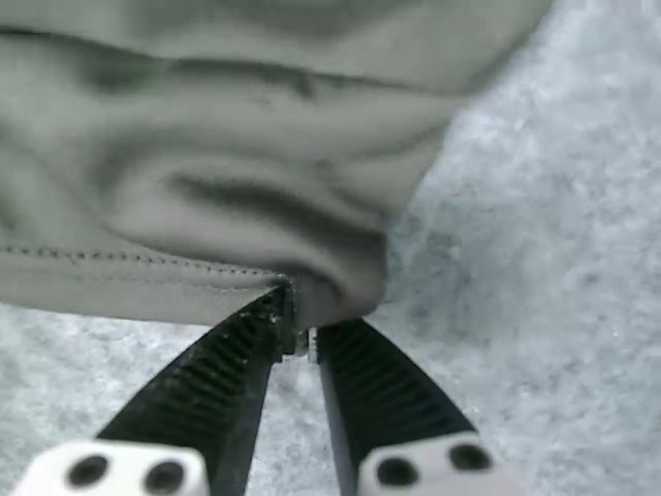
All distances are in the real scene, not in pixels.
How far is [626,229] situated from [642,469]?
0.093 m

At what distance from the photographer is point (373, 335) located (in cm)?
11.4

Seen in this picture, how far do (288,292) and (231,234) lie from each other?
0.023 metres

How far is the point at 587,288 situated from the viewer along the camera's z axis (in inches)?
4.52

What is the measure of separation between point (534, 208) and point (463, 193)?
0.054 feet

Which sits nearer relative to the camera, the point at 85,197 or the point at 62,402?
the point at 85,197

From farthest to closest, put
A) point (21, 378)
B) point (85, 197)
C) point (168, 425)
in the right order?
1. point (21, 378)
2. point (85, 197)
3. point (168, 425)

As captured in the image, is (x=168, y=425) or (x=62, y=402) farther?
(x=62, y=402)

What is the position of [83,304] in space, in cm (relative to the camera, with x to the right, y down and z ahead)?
(-6.1, 1.6, 12.0)

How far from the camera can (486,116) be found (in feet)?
0.309

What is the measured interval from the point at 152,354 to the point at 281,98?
0.084 metres

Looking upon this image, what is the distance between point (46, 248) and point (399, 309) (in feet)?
0.287

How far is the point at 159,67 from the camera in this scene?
0.307 feet

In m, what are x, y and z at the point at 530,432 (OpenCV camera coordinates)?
(0.061, 0.057, 0.141)

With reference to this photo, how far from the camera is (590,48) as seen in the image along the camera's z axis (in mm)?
87

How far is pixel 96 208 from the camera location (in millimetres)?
108

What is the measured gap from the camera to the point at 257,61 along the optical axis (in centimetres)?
9.2

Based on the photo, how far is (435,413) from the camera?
0.290ft

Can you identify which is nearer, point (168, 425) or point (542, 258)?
point (168, 425)

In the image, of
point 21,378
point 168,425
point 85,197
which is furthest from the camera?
point 21,378

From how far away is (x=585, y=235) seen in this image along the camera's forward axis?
107mm

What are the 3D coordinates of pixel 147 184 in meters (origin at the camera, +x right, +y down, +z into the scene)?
(-0.039, -0.012, 0.103)

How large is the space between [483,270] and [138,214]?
3.21 inches
